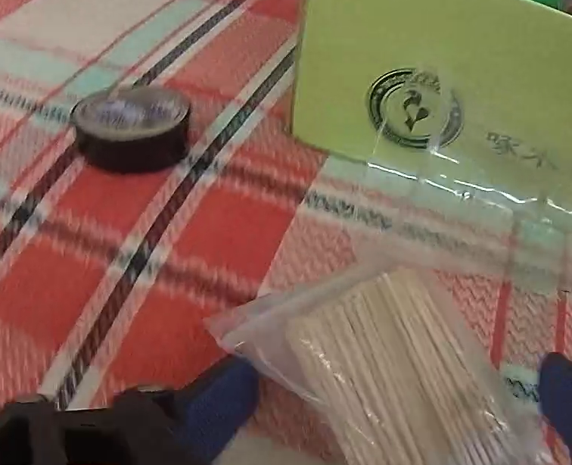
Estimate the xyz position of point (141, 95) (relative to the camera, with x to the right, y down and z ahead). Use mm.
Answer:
(-58, -52, 211)

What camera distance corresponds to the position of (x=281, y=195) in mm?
208

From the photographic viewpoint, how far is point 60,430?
9.2 cm

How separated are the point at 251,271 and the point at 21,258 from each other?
8.2cm

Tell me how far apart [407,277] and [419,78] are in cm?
7.2

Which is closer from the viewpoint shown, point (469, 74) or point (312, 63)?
point (469, 74)

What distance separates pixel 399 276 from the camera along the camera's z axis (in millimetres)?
159

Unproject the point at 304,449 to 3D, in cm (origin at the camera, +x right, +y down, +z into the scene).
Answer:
(0.3, 5.9, 14.6)

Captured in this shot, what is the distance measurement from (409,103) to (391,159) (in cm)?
2.7

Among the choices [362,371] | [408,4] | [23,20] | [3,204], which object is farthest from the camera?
[23,20]

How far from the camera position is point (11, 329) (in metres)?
0.164

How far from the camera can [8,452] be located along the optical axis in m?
0.088

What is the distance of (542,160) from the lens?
0.624ft

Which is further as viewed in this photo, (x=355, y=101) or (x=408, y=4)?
(x=355, y=101)

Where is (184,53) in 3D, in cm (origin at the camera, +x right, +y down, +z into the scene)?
(-5.2, -8.6, 26.2)

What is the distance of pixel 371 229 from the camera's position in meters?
0.201

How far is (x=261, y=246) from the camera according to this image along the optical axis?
193 mm

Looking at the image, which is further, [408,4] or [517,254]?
[517,254]

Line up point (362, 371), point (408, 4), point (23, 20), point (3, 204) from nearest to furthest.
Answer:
point (362, 371) < point (408, 4) < point (3, 204) < point (23, 20)

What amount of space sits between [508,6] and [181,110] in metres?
0.122

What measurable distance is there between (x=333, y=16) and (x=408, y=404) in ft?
0.412

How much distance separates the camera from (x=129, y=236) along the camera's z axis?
19.1 centimetres
